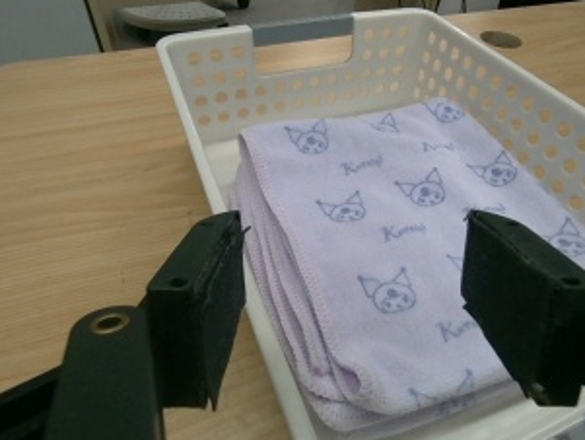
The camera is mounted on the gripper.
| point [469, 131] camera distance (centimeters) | 27.7 |
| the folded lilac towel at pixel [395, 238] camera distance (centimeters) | 22.5 |
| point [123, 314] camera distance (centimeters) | 6.9 |
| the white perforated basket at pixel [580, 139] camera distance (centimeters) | 22.5 |
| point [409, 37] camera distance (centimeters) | 32.9 |
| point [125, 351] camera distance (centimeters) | 6.1 |
